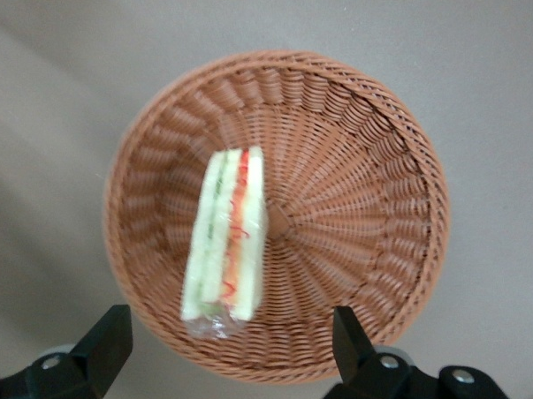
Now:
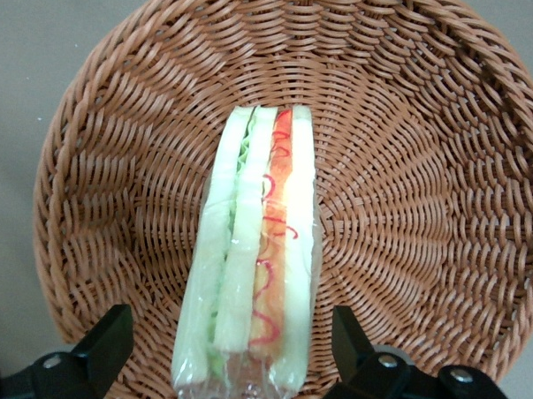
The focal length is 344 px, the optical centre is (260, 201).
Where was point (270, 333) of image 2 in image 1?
[231, 291]
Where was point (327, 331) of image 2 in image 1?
[305, 292]
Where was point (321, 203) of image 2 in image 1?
[283, 206]
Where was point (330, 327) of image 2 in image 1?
[306, 289]
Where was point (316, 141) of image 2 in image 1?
[275, 164]
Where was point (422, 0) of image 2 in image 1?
[316, 70]
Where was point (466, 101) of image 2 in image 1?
[369, 123]
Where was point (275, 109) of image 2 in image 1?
[240, 151]
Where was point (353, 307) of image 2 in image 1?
[320, 273]
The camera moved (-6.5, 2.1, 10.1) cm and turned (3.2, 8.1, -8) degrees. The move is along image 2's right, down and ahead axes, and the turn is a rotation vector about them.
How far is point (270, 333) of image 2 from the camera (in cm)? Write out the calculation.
Match in image 1: (231, 291)
Lens distortion: small
With the camera's turn undone = (231, 291) rotated by (-3.2, -8.1, 8) degrees = (166, 306)
Parallax in x = 166 − 270 = -104 px
Pixels from centre = 166 − 260 = -94 px
Depth = (focal length × move right − pixels from centre × move ahead) / parallax = (344 × (-6.5) − (-94) × 10.1) / (-104) = (-2236 − (-949.4)) / (-104) = -1286.6 / (-104) = 12.4 cm
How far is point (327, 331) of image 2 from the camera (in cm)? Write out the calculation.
Match in image 1: (305, 292)
Lens distortion: small
With the camera's turn undone = (305, 292) rotated by (-3.2, -8.1, 8) degrees = (242, 314)
Parallax in x = 242 − 327 = -85 px
Pixels from centre = 242 − 260 = -18 px
Depth = (focal length × move right − pixels from centre × move ahead) / parallax = (344 × (-6.5) − (-18) × 10.1) / (-85) = (-2236 − (-181.8)) / (-85) = -2054.2 / (-85) = 24.2 cm
